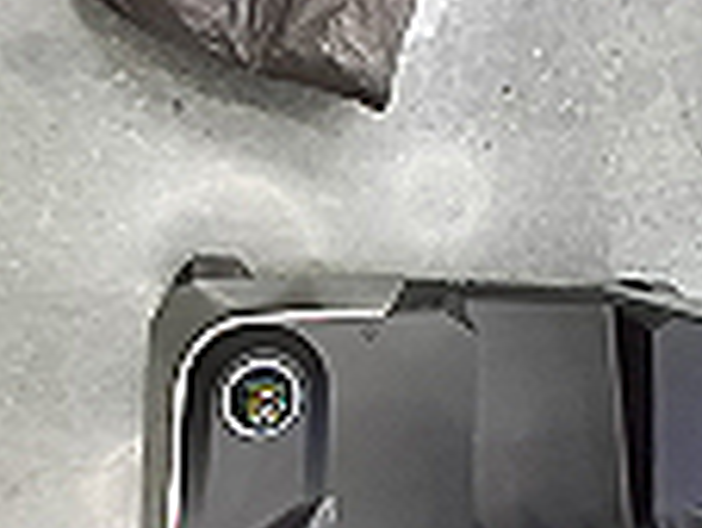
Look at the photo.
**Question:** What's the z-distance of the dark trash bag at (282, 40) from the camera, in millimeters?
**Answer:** 516 millimeters

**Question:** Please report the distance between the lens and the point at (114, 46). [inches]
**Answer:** 24.7 inches

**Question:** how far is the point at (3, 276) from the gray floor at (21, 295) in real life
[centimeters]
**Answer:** 2.5 centimeters

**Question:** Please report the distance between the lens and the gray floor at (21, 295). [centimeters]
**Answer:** 62.8 centimeters

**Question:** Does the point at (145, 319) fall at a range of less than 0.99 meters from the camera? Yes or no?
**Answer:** yes

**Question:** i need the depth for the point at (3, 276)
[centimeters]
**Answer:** 62.3 centimeters

